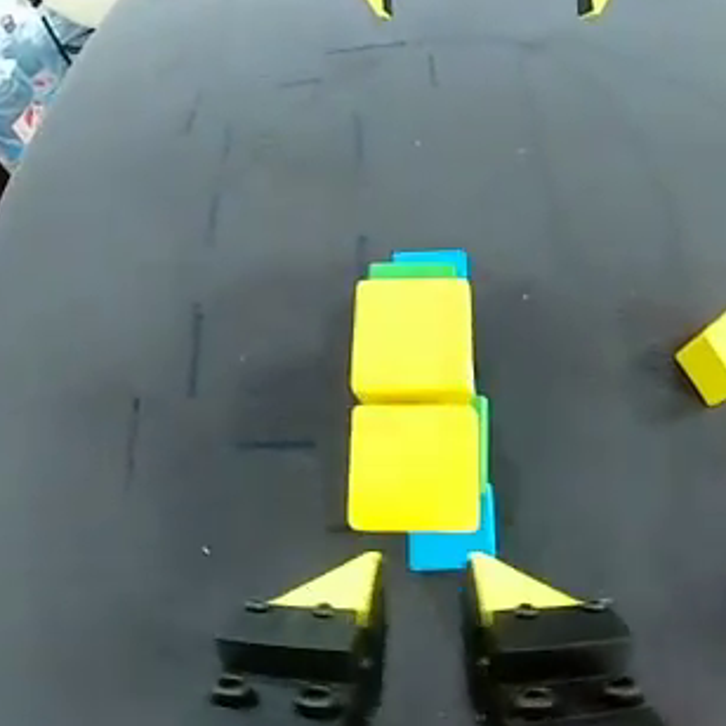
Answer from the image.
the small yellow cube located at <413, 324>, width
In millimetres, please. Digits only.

29

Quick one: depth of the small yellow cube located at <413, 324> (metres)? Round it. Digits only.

0.13

